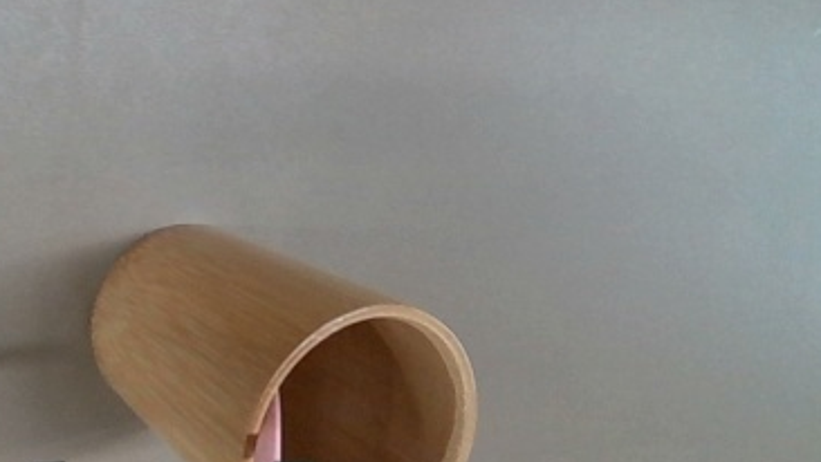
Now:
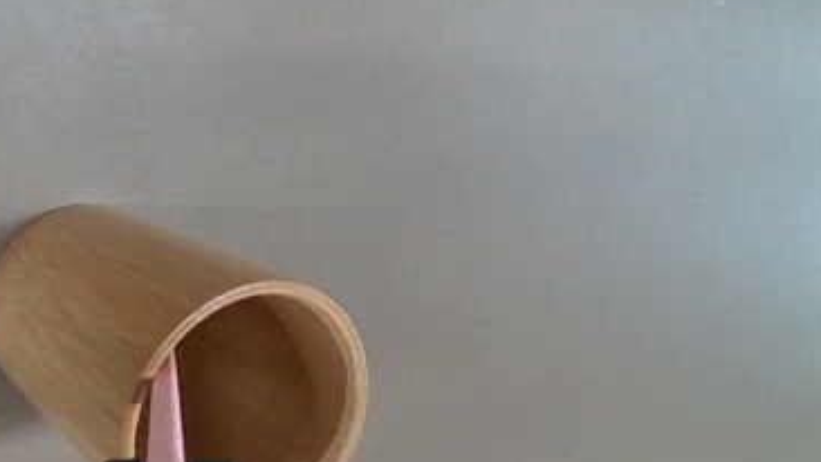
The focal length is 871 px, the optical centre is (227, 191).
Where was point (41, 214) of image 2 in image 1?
[149, 233]
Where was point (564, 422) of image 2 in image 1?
[649, 455]
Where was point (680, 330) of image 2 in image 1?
[770, 365]
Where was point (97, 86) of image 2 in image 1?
[205, 110]
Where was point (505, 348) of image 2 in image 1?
[592, 377]
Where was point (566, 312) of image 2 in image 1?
[653, 343]
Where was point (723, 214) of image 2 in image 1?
[816, 246]
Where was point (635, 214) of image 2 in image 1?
[726, 245]
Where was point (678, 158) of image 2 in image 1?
[770, 189]
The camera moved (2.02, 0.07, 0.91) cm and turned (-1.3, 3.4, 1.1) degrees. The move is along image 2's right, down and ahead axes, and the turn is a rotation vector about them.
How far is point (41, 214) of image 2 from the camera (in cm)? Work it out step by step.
Same point in image 1: (149, 233)
Lens distortion: small
Without the rotation = (149, 233) rotated by (1.3, -3.4, -1.1) degrees = (97, 215)
Disparity in x = 97 − 41 = 56 px
Pixels from centre = 97 − 227 = -130 px
Depth = (focal length × move right − pixels from centre × move ahead) ÷ disparity = (871 × 2.02 − (-130) × 0.91) ÷ 56 = (1759.42 − (-118.3)) ÷ 56 = 1877.72 ÷ 56 = 33.5 cm
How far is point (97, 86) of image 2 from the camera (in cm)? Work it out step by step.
Same point in image 1: (205, 110)
Lens distortion: small
Without the rotation = (205, 110) rotated by (1.3, -3.4, -1.1) degrees = (151, 91)
Disparity in x = 151 − 97 = 54 px
Pixels from centre = 151 − 227 = -76 px
Depth = (focal length × move right − pixels from centre × move ahead) ÷ disparity = (871 × 2.02 − (-76) × 0.91) ÷ 54 = (1759.42 − (-69.16)) ÷ 54 = 1828.58 ÷ 54 = 33.9 cm
